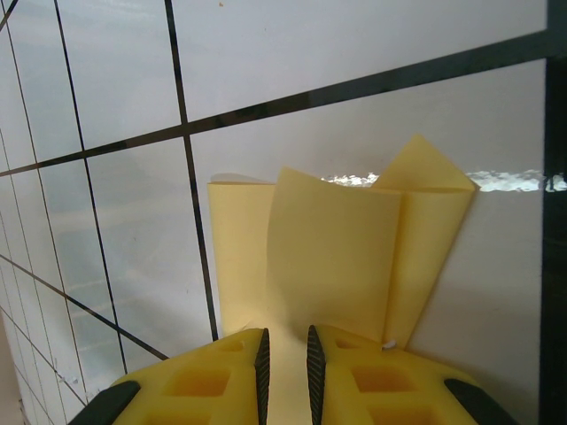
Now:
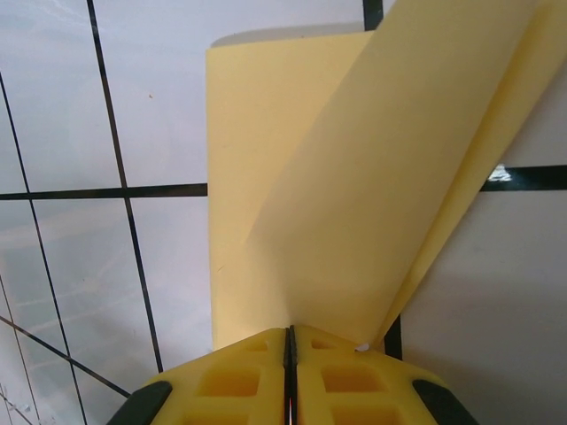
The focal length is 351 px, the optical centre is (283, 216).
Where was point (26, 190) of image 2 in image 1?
[85, 172]
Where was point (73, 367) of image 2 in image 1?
[123, 347]
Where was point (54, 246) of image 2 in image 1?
[110, 226]
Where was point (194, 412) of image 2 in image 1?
on the gripper
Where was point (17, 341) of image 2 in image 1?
[72, 322]
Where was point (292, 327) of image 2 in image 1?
on the gripper
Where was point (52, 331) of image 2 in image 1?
[105, 313]
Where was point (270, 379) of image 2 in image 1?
on the gripper
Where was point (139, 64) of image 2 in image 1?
out of view
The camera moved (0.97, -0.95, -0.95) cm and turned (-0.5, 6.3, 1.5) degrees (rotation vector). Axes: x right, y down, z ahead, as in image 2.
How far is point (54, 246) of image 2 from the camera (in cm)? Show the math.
In image 1: (110, 226)
Lens distortion: small
With the camera's turn undone = (110, 226) rotated by (0.5, -6.3, -1.5) degrees = (59, 229)
Shift in y = 229 - 246 = -17 px
Pixels from centre = 229 - 216 = 13 px
Depth = (focal length * move down - pixels from centre * move ahead) / shift = (351 * (-0.95) - 13 * (-0.95)) / (-17) = (-333.45 - (-12.35)) / (-17) = -321.1 / (-17) = 18.9 cm
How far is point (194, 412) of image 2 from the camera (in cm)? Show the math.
In image 1: it moves with the camera, so can't triangulate
Estimated depth ~ 5.7 cm
